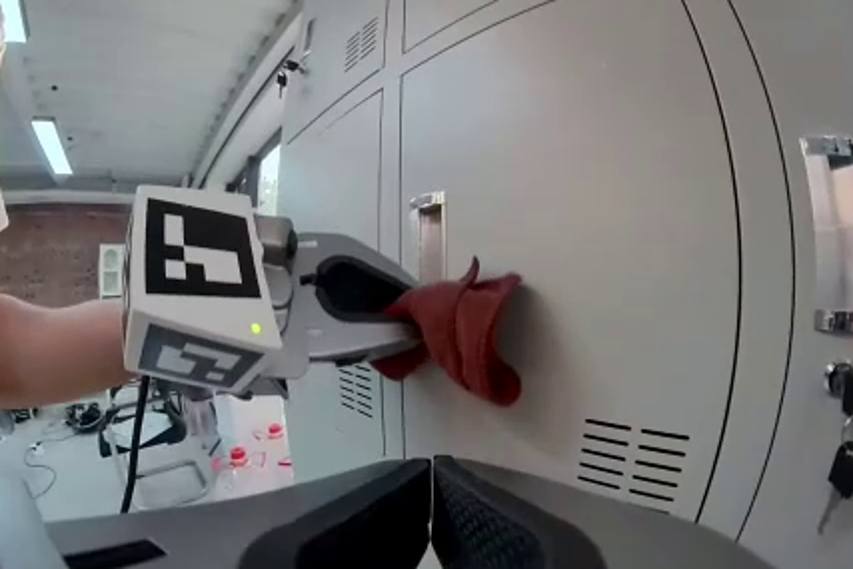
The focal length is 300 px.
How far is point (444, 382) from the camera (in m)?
0.259
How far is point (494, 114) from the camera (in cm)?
21.1
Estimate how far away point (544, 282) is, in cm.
19.7
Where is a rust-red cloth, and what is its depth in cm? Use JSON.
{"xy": [456, 316], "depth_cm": 18.1}
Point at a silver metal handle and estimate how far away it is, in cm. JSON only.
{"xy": [428, 206], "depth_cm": 25.8}
